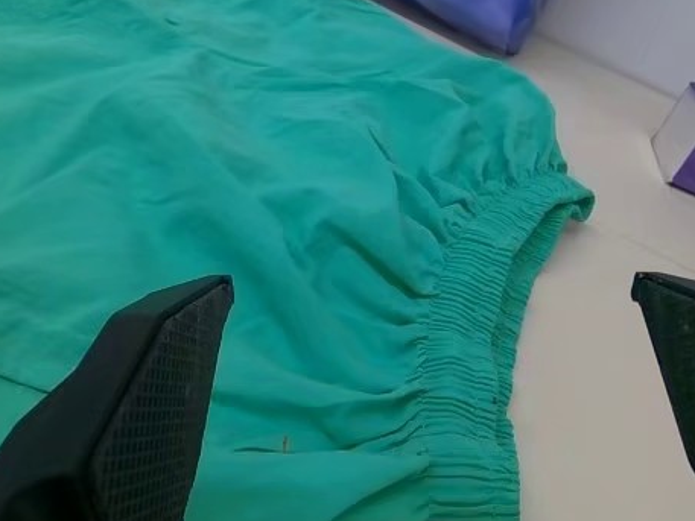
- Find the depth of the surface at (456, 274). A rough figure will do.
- 26 cm
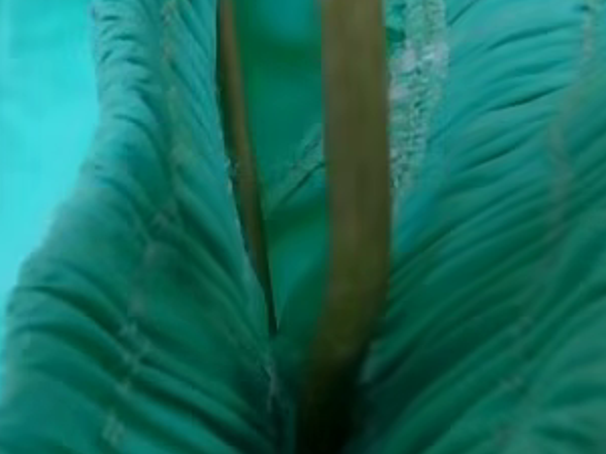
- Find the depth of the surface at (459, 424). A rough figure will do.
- 8 cm
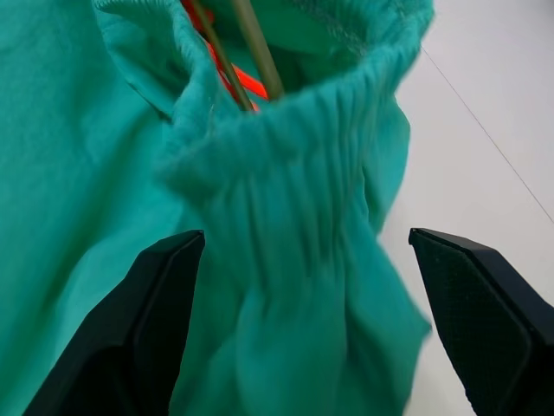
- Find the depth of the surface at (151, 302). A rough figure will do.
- 7 cm
